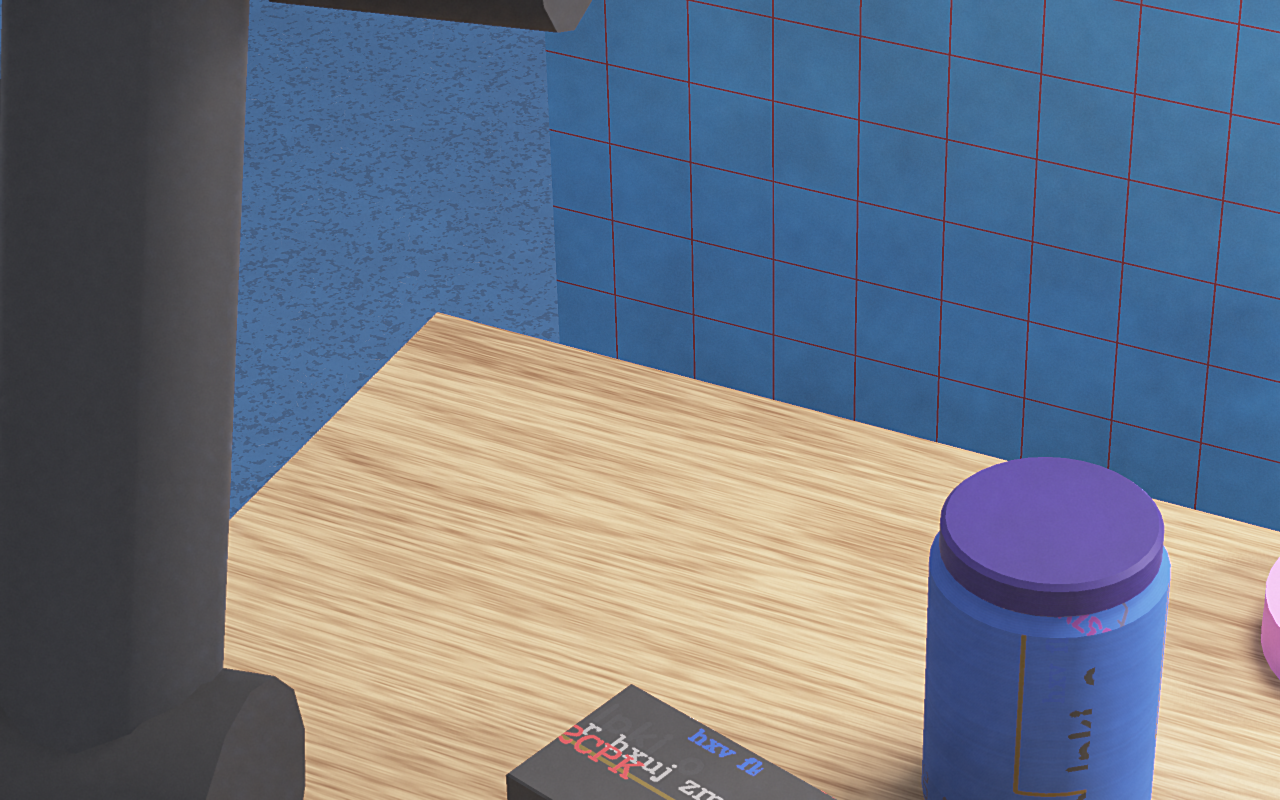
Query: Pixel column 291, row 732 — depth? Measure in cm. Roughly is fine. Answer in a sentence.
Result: Pixel column 291, row 732 lies at roughly 103 cm from the camera.
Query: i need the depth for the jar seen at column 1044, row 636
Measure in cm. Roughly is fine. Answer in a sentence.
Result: The jar seen at column 1044, row 636 is at a depth of 114 cm.
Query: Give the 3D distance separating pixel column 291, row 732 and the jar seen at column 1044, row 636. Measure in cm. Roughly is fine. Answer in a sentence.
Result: The 3D distance between pixel column 291, row 732 and the jar seen at column 1044, row 636 comes to 28 cm.
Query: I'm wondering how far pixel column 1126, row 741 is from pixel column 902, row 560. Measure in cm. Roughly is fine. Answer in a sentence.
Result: The estimated distance from pixel column 1126, row 741 to pixel column 902, row 560 is 21 cm.
